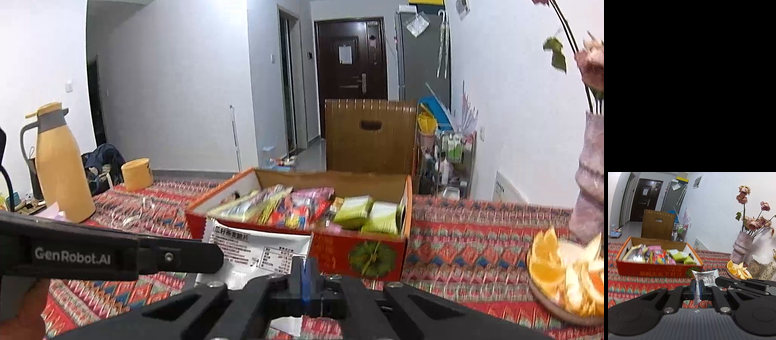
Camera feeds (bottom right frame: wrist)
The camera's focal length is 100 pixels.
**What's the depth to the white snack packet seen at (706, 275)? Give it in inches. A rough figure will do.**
Somewhere near 7 in.

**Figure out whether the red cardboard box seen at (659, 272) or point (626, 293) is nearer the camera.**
Point (626, 293), I think.

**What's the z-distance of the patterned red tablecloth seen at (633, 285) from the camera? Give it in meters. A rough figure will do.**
Roughly 0.27 m.

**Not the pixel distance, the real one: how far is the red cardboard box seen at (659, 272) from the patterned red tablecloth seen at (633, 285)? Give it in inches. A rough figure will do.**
Close to 4 in.

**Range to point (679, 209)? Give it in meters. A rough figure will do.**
It's 2.72 m away.

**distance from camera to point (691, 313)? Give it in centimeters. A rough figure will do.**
6 cm or so.

